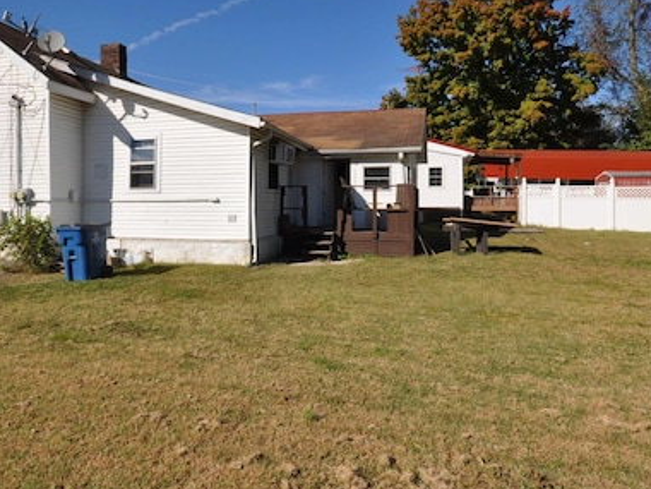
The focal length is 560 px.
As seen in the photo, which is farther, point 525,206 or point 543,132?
point 543,132

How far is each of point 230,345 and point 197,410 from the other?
5.78 ft

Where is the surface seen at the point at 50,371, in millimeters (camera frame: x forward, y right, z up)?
(4886, -2411, -1103)

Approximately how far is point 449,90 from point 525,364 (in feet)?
98.1

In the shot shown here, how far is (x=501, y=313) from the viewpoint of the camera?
7650mm

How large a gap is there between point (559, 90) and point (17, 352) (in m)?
33.9

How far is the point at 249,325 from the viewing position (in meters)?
6.78

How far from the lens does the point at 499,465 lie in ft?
11.2

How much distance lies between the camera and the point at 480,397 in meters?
4.52

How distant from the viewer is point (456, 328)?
22.2 feet

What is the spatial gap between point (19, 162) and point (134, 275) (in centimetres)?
393

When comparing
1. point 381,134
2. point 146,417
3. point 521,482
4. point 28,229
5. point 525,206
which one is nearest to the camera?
point 521,482

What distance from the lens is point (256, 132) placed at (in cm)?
1189

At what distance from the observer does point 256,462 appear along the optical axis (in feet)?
11.0

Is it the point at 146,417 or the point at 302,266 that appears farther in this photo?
the point at 302,266

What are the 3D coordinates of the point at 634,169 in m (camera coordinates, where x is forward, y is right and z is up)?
(29.99, 16.17, 4.02)

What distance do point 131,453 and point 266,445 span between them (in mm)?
815

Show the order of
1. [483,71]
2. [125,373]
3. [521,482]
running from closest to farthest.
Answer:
1. [521,482]
2. [125,373]
3. [483,71]

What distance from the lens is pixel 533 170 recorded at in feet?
98.7

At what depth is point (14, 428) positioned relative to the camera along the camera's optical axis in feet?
12.2

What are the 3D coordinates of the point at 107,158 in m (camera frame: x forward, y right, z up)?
(12.46, -4.99, 1.96)

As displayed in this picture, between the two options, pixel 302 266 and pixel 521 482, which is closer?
pixel 521 482

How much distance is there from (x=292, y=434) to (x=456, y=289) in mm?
6208
